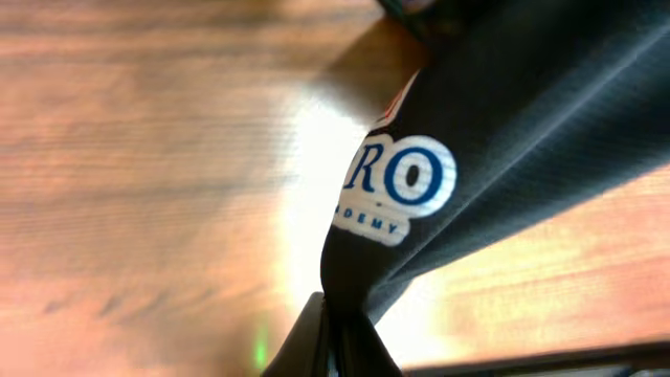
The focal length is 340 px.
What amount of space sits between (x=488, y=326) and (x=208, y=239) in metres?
0.254

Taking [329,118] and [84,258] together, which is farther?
[84,258]

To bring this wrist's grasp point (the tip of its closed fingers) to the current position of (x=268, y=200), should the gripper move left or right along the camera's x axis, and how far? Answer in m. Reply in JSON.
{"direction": "left", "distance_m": 0.031}

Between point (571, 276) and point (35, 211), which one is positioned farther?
point (571, 276)

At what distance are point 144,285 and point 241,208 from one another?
0.093 m

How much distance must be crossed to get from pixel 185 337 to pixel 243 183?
0.172 meters

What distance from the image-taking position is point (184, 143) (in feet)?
0.446

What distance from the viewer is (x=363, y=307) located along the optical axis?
8.6cm

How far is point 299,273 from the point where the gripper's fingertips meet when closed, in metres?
0.119

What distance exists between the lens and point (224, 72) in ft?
0.384

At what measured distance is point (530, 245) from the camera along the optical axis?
0.213 metres

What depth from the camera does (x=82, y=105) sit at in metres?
0.120

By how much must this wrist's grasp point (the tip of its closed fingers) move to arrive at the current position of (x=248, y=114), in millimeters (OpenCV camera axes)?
(-33, -62, 34)

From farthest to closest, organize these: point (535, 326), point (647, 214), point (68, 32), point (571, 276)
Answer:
point (535, 326), point (571, 276), point (647, 214), point (68, 32)

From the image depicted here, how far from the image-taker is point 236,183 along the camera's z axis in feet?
0.503

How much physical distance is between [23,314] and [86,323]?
0.034m

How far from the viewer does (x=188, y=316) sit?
236mm

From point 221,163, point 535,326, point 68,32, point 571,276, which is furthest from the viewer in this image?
point 535,326

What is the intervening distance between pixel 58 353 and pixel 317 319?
0.293 meters

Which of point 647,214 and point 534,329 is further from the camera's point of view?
point 534,329

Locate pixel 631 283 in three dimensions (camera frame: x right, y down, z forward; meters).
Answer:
(0.234, 0.074, 0.267)

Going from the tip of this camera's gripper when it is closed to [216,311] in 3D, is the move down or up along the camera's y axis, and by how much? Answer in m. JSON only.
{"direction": "down", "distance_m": 0.050}

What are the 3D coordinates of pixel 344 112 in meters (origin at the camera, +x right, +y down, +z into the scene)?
(0.003, -0.030, 0.133)

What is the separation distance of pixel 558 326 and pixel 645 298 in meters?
0.072

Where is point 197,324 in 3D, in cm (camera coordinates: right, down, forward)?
(-10.1, 9.7, 24.4)

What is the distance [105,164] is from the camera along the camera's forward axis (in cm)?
13.9

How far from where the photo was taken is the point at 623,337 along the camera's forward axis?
358mm
